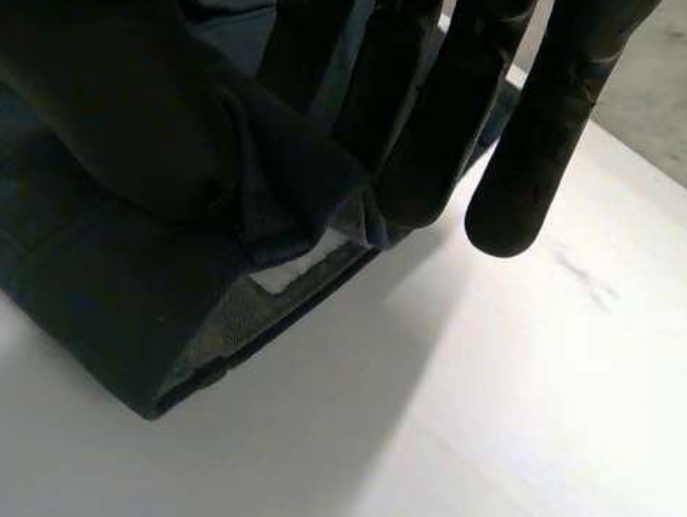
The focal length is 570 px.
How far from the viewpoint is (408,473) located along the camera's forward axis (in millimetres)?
145

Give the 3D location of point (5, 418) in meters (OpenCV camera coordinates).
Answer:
(-0.064, 0.030, 0.105)

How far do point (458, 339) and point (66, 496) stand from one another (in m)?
0.13

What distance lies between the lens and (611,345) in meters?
0.25

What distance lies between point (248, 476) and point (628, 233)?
0.33 m

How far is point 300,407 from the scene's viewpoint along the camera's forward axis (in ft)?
0.47

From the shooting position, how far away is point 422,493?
143mm

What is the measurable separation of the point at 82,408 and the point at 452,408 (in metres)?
0.10

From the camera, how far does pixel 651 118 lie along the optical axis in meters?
0.58

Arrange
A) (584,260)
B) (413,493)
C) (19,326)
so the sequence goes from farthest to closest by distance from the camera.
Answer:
(584,260)
(413,493)
(19,326)

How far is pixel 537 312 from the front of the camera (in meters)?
0.23

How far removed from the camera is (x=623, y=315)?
0.902ft

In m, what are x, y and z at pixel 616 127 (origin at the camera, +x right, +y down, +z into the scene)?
(0.289, -0.139, 0.599)

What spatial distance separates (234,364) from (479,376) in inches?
3.44

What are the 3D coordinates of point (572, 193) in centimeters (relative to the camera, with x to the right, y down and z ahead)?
(15.0, -4.3, 37.2)

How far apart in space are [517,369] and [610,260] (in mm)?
154

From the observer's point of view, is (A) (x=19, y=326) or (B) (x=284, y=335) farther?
(B) (x=284, y=335)

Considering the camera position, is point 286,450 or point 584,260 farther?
point 584,260

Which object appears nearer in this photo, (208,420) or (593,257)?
(208,420)

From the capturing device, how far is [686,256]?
0.40 m

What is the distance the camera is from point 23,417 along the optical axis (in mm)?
107

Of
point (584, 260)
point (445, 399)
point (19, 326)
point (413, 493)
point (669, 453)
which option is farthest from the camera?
point (584, 260)

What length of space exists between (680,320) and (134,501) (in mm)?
300
